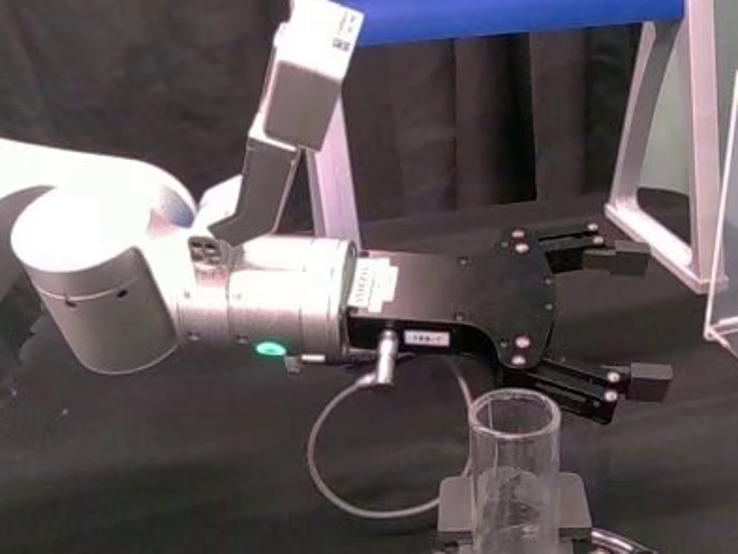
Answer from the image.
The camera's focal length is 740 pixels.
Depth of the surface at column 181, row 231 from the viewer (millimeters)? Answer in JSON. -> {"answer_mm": 357}
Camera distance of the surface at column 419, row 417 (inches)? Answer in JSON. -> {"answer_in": 18.0}
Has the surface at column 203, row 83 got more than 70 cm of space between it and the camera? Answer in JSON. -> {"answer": true}
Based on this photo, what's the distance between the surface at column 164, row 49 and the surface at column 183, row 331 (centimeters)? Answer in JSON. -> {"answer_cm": 92.5}
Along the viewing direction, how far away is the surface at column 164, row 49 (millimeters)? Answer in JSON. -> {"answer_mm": 1170}
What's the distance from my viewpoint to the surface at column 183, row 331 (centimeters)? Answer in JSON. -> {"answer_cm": 35.6}
